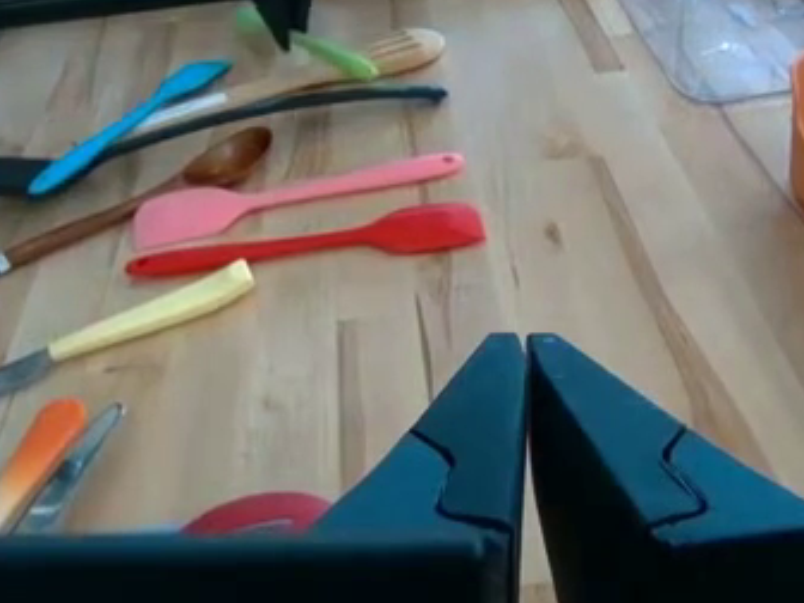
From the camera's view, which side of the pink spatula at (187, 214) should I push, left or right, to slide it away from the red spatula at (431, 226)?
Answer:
right
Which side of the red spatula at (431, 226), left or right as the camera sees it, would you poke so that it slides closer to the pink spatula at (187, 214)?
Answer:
right
